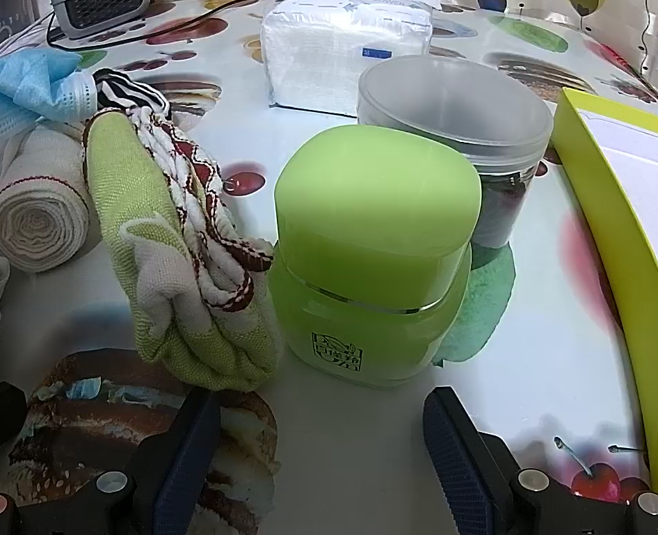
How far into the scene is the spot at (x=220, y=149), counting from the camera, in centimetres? 21.0 cm
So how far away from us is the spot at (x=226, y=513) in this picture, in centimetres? 10.1 cm
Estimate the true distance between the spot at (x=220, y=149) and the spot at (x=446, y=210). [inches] 5.9 in
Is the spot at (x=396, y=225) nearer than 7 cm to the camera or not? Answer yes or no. No
